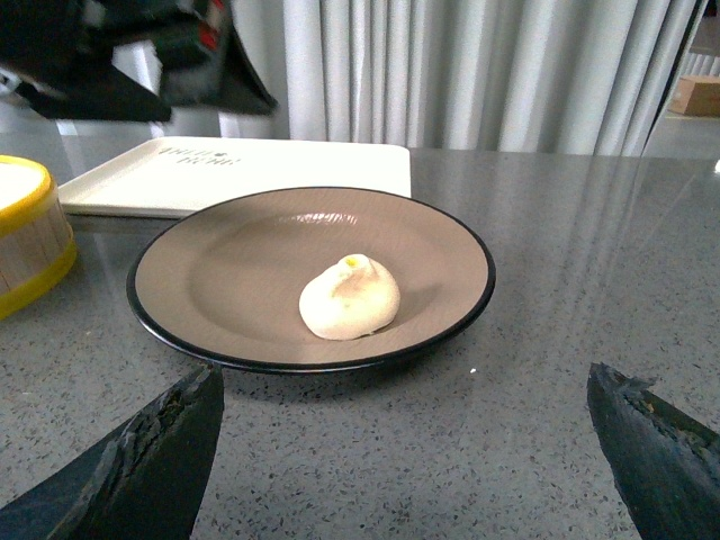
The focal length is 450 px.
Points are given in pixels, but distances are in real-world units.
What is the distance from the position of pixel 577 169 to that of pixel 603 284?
0.342m

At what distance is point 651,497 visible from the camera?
3.15 inches

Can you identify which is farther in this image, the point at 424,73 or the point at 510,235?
the point at 424,73

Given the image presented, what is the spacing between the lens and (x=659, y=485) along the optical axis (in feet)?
0.256

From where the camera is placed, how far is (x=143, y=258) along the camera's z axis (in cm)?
27.9

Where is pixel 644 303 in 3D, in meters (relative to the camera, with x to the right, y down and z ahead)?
(0.215, 0.021, 0.337)

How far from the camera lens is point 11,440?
8.63 inches

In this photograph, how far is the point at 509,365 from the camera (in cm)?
27.3

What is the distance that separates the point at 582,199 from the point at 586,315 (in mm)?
259

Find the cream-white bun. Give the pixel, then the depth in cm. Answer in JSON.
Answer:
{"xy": [350, 297], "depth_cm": 23.7}

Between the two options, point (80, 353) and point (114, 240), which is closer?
point (80, 353)

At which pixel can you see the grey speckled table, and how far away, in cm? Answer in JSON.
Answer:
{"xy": [473, 451], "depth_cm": 21.8}

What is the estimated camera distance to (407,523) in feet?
0.611

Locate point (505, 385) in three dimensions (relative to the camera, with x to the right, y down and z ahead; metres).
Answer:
(0.084, 0.063, 0.258)

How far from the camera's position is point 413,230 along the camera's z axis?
1.125ft

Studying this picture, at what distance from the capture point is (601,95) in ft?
2.139

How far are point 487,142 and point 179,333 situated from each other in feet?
2.071

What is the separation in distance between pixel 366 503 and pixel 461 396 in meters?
0.084

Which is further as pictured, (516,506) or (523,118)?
(523,118)
